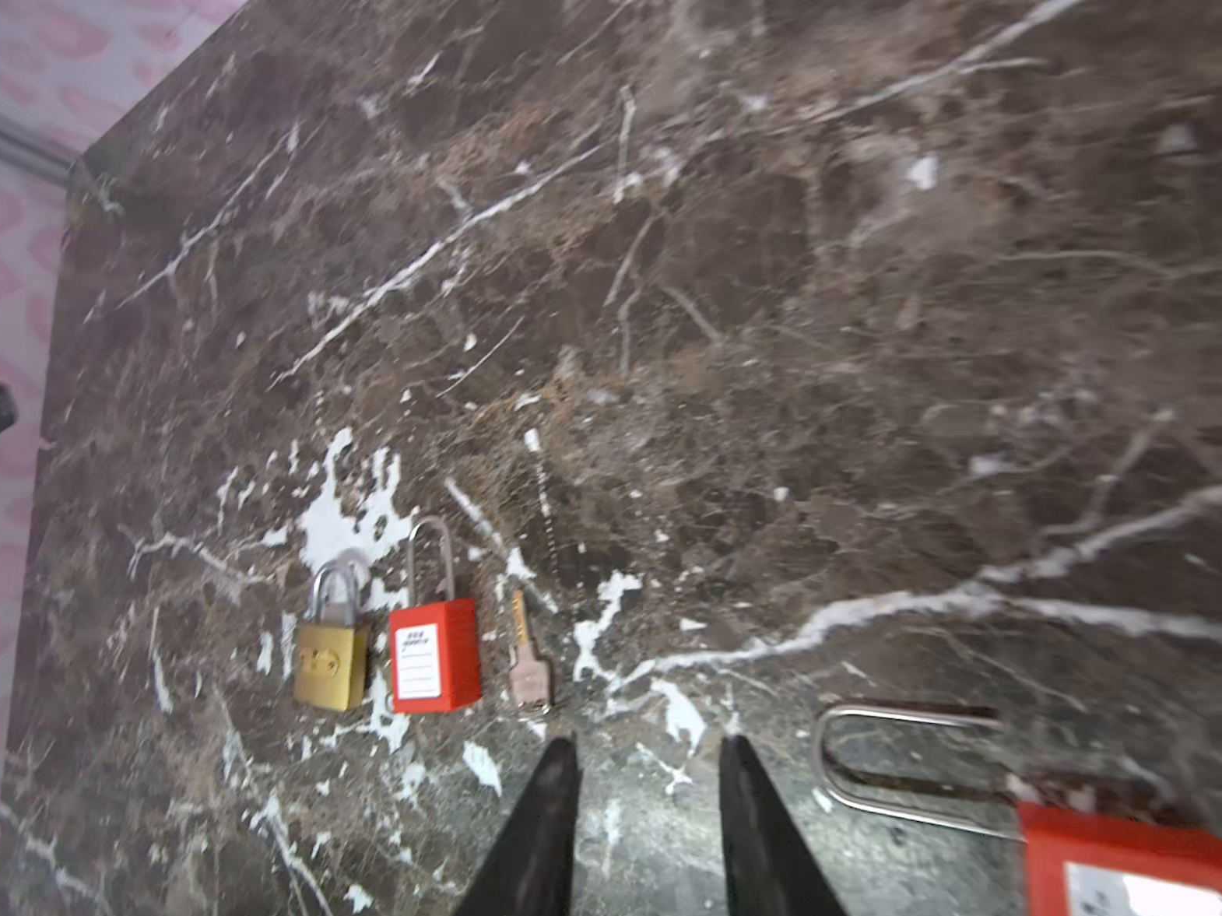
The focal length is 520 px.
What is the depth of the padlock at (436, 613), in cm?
26.0
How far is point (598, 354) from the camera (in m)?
0.243
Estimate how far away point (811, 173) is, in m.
0.207
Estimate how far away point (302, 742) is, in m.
0.307
